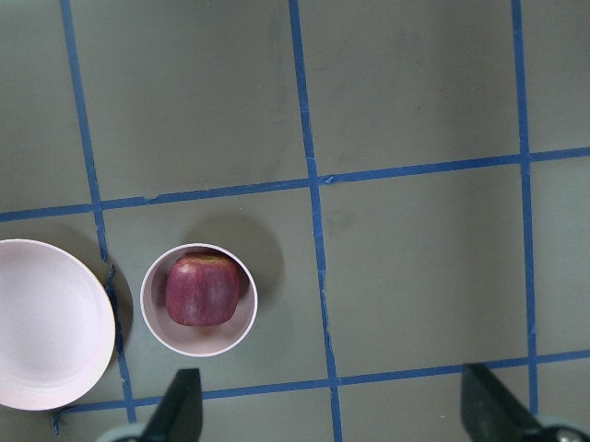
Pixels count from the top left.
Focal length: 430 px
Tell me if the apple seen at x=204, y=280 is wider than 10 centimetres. nope
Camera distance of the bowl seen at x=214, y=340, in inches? 18.4 inches
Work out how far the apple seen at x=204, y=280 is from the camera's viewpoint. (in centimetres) 43.2 centimetres
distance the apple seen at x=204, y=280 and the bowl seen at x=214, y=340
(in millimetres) 79 millimetres
